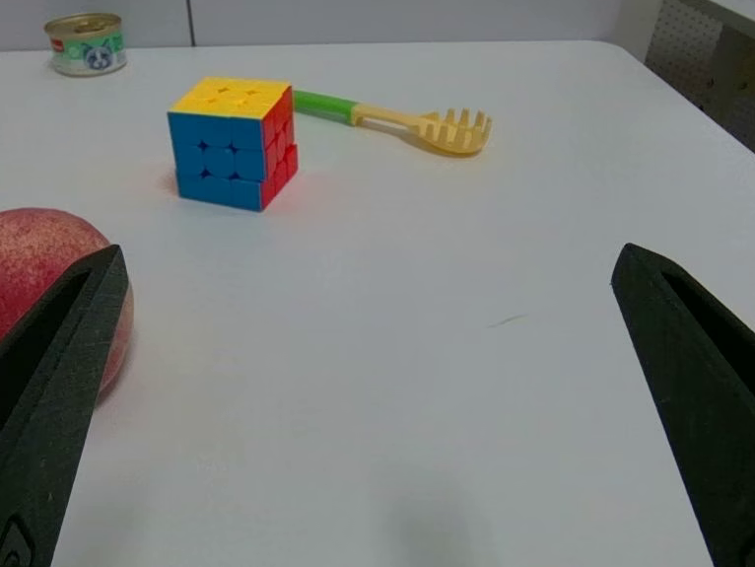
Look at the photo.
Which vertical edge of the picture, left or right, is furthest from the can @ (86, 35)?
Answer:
Right
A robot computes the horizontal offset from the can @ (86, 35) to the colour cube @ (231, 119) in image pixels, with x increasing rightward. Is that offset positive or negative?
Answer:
Positive
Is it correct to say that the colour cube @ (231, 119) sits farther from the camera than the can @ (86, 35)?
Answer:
No
